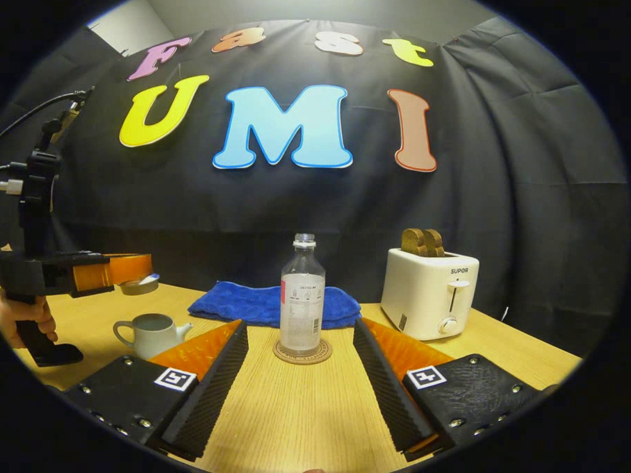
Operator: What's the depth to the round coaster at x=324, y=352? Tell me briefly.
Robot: Roughly 288 millimetres.
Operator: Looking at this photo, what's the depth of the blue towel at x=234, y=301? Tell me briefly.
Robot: It's roughly 428 millimetres from the lens.
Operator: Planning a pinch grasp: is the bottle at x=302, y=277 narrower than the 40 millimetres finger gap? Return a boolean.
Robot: false
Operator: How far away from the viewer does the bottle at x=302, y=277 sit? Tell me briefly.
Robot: That's 265 millimetres.
